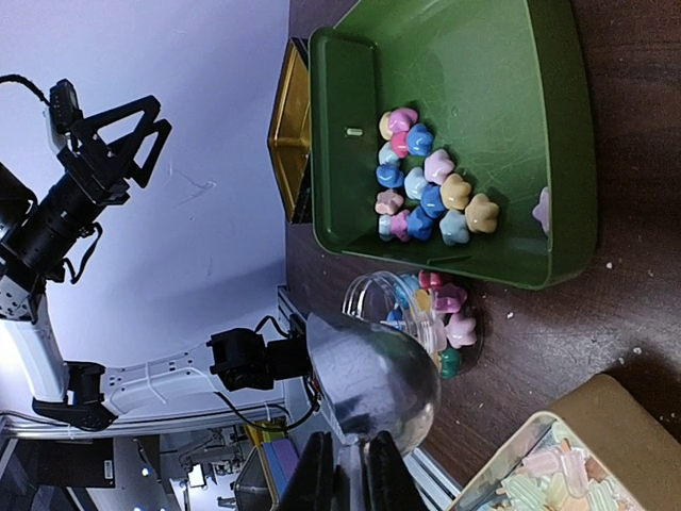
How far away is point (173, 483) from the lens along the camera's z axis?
332.4cm

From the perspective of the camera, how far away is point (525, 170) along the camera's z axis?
175mm

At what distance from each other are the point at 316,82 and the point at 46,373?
48.8 cm

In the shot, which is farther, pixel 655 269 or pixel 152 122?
pixel 152 122

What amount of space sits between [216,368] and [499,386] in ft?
1.262

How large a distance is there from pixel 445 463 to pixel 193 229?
0.576 m

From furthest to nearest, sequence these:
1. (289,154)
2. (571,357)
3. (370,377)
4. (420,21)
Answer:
(289,154) → (420,21) → (571,357) → (370,377)

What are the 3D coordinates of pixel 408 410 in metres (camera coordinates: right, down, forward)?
(0.019, 0.049, 0.103)

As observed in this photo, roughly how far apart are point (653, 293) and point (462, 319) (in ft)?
0.398

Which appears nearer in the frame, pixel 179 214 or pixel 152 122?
pixel 152 122

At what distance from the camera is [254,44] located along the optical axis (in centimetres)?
60.7

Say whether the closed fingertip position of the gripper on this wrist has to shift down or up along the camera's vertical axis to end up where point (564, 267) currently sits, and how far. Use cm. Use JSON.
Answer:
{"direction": "up", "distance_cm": 4.9}

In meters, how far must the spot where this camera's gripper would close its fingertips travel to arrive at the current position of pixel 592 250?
0.129

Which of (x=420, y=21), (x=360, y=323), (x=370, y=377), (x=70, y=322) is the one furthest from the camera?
(x=70, y=322)

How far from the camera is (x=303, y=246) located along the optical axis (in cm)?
55.9

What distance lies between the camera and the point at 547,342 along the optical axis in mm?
171

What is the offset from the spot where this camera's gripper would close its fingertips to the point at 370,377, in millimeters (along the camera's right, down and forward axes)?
(6, -16, 16)

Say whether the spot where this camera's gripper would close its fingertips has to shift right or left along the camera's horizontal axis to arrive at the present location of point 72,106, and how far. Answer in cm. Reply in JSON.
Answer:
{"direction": "left", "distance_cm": 27.0}

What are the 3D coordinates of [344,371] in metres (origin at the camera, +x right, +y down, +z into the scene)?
(0.000, 0.039, 0.114)

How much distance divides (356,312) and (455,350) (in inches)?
3.09

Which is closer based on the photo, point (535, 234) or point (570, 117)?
point (570, 117)

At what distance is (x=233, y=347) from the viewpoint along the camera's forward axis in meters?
0.482

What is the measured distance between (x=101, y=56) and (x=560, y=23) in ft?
2.334

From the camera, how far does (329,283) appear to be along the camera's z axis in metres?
0.467

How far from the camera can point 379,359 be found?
11.1 centimetres

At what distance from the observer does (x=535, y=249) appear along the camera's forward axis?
17.0 centimetres

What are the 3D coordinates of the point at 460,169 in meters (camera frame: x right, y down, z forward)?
(0.074, -0.054, 0.222)
